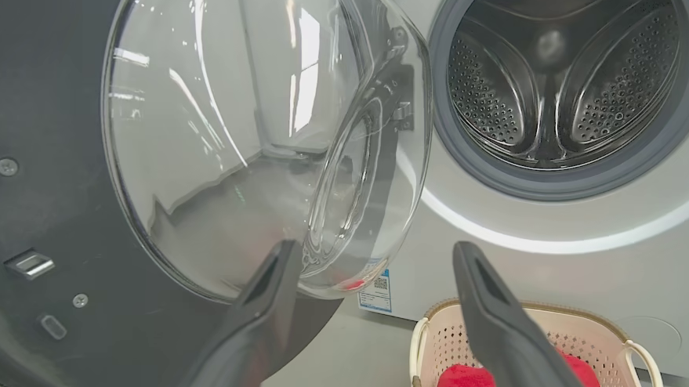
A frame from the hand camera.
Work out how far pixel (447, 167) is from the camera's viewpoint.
0.518 meters.
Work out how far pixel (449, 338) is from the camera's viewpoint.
0.510 meters.
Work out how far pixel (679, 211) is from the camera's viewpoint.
0.399 meters.
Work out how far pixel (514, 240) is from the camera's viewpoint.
0.503 meters.
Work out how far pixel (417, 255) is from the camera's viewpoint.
0.582 meters.
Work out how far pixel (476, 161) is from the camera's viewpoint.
0.493 meters.
